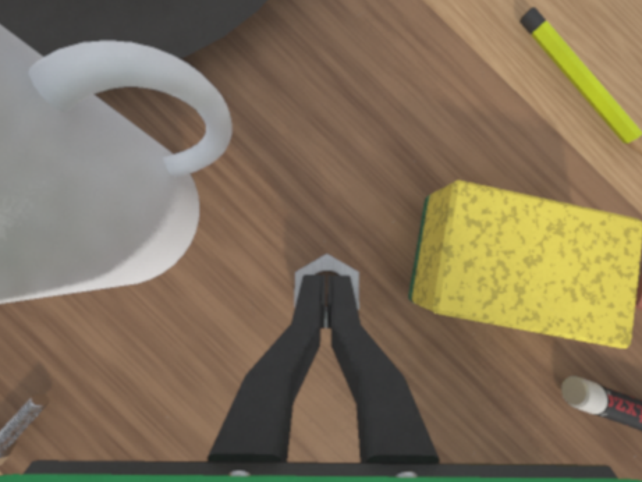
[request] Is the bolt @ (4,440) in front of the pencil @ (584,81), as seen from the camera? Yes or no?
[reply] Yes
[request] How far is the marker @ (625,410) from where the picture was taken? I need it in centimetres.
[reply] 14.3
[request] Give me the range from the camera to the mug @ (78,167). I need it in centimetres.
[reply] 7.8
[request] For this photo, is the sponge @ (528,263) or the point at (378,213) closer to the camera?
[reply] sponge @ (528,263)
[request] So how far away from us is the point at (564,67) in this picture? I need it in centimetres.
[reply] 16.7
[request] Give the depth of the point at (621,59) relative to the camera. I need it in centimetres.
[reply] 17.4
